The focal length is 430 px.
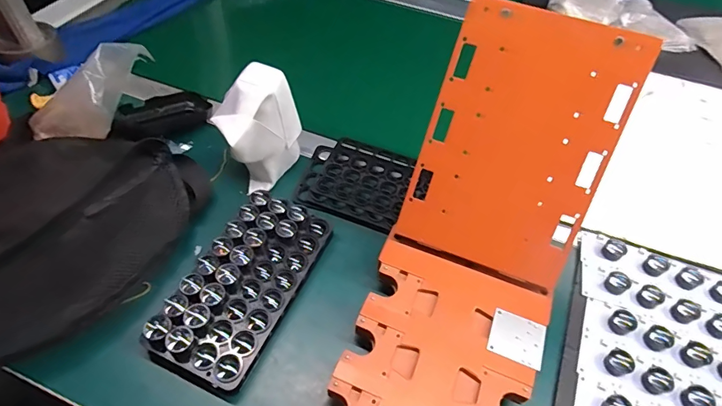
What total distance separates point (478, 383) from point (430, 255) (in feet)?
0.420

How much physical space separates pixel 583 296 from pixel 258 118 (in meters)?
0.390

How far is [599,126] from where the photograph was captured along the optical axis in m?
0.373

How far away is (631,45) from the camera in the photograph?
0.353m

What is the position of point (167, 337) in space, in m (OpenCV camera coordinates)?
(-0.167, 0.116, 0.367)

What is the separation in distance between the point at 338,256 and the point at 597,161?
0.267 meters

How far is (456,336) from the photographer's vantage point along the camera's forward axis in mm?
386

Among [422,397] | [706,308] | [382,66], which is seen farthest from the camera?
[382,66]

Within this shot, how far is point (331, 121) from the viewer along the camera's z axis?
120.5 cm

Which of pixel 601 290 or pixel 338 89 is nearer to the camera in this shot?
pixel 601 290

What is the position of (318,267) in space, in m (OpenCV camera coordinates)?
(-0.046, 0.070, 0.462)

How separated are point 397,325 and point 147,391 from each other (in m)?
0.225

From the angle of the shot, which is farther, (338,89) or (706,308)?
(338,89)

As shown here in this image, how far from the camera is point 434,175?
1.362 ft

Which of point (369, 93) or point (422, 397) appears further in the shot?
point (369, 93)

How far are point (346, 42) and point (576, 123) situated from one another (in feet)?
2.570

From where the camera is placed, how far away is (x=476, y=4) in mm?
379

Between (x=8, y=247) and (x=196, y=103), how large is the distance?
28.1 cm

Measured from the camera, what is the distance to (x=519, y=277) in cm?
41.5

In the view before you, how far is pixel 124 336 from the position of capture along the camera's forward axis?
0.399m

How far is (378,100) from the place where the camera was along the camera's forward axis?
116.9cm

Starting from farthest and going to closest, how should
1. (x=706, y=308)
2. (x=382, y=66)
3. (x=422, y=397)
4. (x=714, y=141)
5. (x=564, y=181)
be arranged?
(x=382, y=66) > (x=714, y=141) > (x=706, y=308) > (x=564, y=181) > (x=422, y=397)

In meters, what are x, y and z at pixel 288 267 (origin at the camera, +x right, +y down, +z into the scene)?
(-0.075, 0.066, 0.438)
